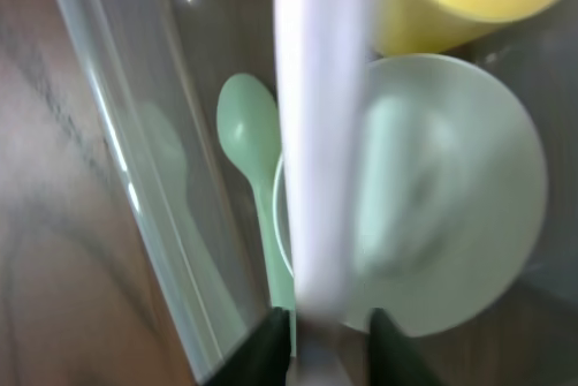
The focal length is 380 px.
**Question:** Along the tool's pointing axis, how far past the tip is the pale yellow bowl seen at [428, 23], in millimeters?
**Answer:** 77 mm

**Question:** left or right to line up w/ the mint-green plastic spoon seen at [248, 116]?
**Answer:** left

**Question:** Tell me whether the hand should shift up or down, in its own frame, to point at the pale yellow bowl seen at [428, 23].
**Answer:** up

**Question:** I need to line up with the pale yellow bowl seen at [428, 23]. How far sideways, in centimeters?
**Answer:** 3.7 cm to the right

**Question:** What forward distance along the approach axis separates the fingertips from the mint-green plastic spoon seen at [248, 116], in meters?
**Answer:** 0.109 m

